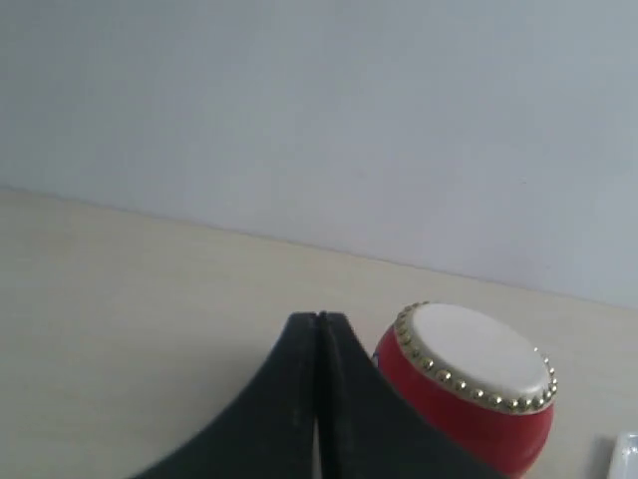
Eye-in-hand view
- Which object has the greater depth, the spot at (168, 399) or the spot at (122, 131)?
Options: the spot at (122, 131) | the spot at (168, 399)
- the spot at (122, 131)
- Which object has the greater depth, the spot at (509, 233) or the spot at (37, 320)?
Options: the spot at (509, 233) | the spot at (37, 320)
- the spot at (509, 233)
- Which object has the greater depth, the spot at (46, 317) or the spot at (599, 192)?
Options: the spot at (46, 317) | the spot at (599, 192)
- the spot at (599, 192)
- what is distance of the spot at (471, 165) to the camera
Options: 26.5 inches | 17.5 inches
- 26.5 inches
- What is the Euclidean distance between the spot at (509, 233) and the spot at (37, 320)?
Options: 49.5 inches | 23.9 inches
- 23.9 inches
